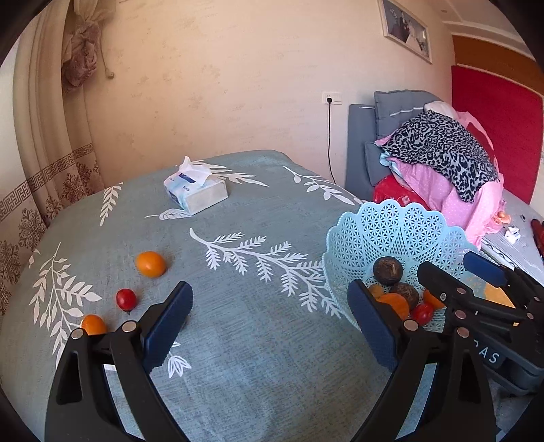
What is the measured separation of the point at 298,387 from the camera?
0.15 metres

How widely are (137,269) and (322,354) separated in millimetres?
280

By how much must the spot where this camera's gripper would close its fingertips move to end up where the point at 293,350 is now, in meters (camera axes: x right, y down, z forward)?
(0.023, 0.090, 0.048)

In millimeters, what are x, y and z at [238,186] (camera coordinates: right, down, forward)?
(-70, -85, 464)

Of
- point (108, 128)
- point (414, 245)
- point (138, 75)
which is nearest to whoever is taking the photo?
point (414, 245)

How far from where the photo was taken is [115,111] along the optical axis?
761mm

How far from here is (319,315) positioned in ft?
0.70

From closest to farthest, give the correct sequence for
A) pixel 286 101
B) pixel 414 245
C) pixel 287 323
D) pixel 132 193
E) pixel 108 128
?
pixel 287 323 → pixel 414 245 → pixel 132 193 → pixel 108 128 → pixel 286 101

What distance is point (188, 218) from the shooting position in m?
0.37

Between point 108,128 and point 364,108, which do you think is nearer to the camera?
point 108,128

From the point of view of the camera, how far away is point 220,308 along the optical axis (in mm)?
223

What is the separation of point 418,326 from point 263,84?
131.4cm

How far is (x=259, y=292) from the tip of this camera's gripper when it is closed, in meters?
0.12

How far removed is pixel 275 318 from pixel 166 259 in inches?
7.39

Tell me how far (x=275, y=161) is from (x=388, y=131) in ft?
4.14

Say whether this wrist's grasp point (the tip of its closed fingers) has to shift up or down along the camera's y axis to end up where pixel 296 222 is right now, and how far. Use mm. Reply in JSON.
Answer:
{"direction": "up", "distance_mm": 39}

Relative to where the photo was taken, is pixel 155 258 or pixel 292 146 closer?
pixel 155 258

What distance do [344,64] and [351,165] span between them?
0.83 metres

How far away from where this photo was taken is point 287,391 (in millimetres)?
142

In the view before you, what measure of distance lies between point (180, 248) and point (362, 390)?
1.010 feet

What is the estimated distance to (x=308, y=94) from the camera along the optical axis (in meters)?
1.18

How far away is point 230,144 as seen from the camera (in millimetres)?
1157

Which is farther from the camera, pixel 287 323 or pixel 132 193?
pixel 132 193

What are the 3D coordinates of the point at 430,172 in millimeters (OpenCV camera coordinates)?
(964, -314, 953)

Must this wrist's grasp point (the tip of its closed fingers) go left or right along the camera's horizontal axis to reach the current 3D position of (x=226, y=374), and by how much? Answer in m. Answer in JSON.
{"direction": "left", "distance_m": 0.041}

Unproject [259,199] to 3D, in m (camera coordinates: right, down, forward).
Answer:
(-0.020, -0.050, 0.416)

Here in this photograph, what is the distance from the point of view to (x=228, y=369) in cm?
16.3
